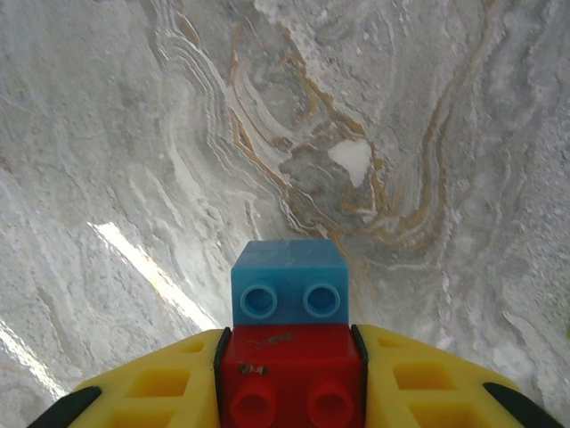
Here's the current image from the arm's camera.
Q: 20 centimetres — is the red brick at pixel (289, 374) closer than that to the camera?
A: Yes
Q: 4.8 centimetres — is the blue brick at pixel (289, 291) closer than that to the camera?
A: No
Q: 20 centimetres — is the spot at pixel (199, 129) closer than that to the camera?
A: Yes
